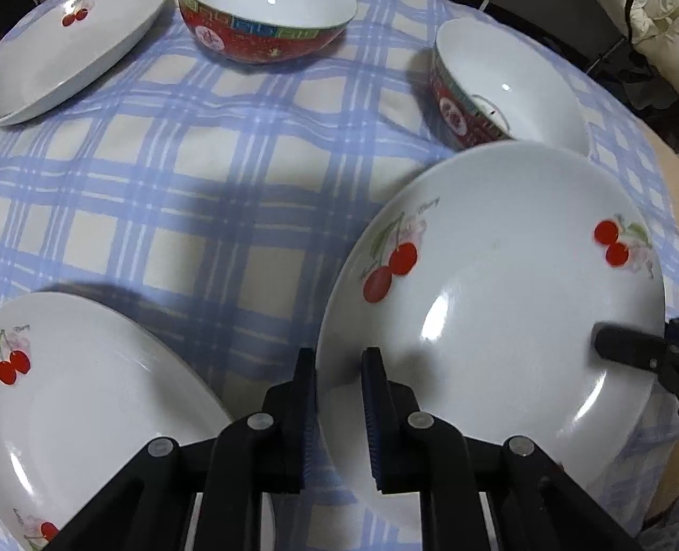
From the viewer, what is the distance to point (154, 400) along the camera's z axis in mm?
117

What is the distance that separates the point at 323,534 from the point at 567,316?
163 millimetres

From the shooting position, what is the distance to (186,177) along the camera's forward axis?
5.72 inches

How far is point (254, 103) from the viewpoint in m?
0.160

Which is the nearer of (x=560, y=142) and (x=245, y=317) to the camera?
(x=245, y=317)

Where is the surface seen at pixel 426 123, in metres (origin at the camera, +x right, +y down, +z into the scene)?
(0.050, -0.088, 0.171)

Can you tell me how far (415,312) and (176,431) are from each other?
0.116 metres

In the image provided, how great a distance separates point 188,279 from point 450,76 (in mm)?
154

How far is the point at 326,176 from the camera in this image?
0.152 meters

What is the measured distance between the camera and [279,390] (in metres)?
0.098

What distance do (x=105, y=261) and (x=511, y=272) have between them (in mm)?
194

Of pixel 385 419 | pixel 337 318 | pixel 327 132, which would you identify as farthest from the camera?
pixel 327 132

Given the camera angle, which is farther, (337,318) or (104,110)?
(104,110)

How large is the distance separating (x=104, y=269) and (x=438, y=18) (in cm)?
30.7

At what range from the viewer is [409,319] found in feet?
0.438

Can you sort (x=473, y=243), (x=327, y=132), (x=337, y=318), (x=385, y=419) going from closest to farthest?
(x=385, y=419)
(x=337, y=318)
(x=473, y=243)
(x=327, y=132)

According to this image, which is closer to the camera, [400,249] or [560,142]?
[400,249]

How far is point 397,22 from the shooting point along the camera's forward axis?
0.199m

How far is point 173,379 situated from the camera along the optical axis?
11.1cm

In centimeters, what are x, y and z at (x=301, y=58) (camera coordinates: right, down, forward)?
(-2.5, -13.9, 17.7)

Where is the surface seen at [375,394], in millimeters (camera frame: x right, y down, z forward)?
(10, 35, 92)

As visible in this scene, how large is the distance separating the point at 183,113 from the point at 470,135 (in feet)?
0.500

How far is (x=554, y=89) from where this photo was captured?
16.4 cm
